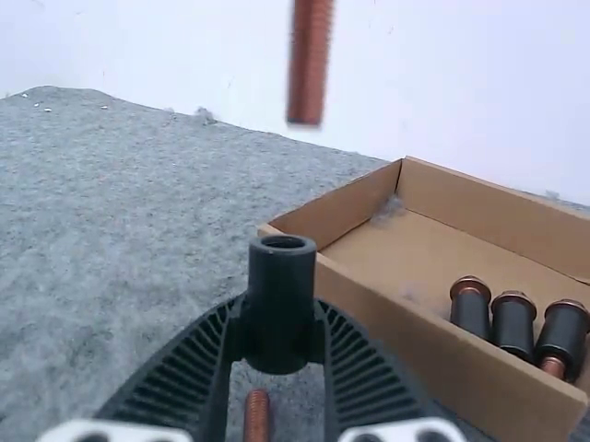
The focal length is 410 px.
- Which one is farther, camera-wise: the surface at (195, 355) or the cardboard box at (419, 250)?
Options: the cardboard box at (419, 250) | the surface at (195, 355)
- the cardboard box at (419, 250)
- What is the Euclidean distance between the surface at (354, 341) and the cardboard box at (419, 250)?
Options: 197 mm | 125 mm | 79 mm | 310 mm
- 197 mm
- Compare the loose copper bolt at (255, 412) with the black sleeve at (281, 295): which one is closer to the camera?
Options: the loose copper bolt | the black sleeve
- the black sleeve
